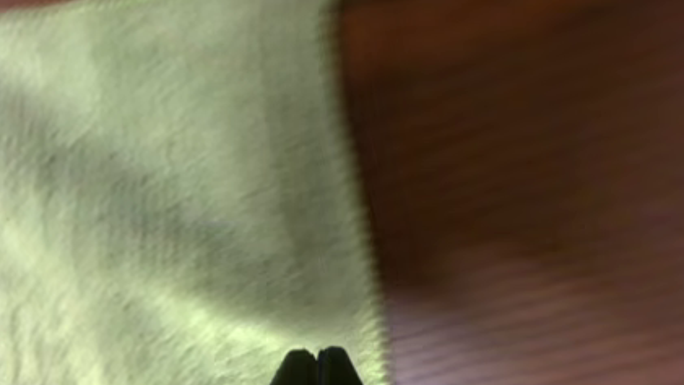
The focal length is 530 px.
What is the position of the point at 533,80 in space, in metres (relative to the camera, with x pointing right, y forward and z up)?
(0.042, 0.117, 0.024)

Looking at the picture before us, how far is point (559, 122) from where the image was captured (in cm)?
11.7

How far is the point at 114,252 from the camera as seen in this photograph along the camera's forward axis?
0.424 ft

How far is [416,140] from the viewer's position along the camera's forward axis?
0.120 m

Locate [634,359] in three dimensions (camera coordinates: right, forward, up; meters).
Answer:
(0.065, 0.119, -0.037)

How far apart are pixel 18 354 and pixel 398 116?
0.116 meters

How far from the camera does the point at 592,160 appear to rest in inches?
4.61

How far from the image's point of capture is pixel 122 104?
0.126 metres

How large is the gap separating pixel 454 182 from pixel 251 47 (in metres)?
0.056

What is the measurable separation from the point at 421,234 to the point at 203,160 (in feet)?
0.178

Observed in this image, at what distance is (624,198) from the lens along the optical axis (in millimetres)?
117

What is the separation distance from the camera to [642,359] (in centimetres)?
11.9

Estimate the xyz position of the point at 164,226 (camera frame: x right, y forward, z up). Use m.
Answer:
(-0.044, 0.127, -0.008)

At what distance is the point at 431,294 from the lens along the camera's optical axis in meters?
0.122

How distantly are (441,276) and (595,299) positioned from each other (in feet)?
0.111

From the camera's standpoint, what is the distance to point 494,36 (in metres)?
0.117

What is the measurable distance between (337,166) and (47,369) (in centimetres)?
9.3

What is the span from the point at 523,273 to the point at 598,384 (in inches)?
1.18
